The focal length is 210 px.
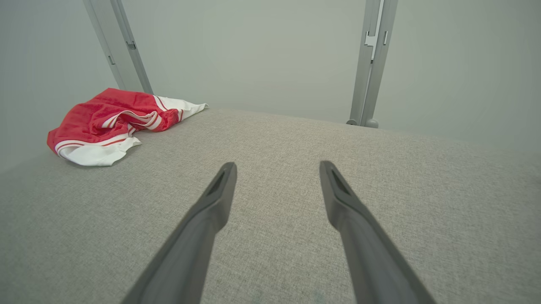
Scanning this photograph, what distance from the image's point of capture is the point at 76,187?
0.291 metres

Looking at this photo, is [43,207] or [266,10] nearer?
[43,207]

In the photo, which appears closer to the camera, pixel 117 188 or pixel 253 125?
pixel 117 188

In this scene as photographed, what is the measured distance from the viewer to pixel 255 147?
334mm

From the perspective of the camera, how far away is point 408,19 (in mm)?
523

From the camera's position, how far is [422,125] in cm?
63.8

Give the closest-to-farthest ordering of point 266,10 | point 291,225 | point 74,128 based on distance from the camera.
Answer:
point 291,225
point 74,128
point 266,10

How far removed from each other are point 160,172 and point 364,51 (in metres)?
0.617

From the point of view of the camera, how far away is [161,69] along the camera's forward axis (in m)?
0.962

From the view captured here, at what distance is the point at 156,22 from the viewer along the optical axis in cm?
84.2

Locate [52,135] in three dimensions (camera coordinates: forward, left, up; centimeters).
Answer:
(37.9, 41.5, 2.9)

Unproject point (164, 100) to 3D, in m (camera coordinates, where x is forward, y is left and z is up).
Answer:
(0.483, 0.247, 0.119)

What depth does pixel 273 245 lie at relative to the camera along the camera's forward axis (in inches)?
7.65

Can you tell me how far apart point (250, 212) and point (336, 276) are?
0.102m

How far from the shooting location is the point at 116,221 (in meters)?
0.235

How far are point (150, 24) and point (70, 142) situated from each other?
0.759m

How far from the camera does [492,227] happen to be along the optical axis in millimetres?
191

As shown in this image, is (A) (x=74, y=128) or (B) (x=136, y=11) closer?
(A) (x=74, y=128)

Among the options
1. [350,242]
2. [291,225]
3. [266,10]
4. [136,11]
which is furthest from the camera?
[136,11]

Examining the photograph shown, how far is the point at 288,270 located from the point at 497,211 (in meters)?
0.229

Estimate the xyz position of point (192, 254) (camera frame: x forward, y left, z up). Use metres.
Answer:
(0.064, 0.024, -0.032)

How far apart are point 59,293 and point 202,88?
2.793 ft

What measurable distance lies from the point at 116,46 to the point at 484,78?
1.329 meters
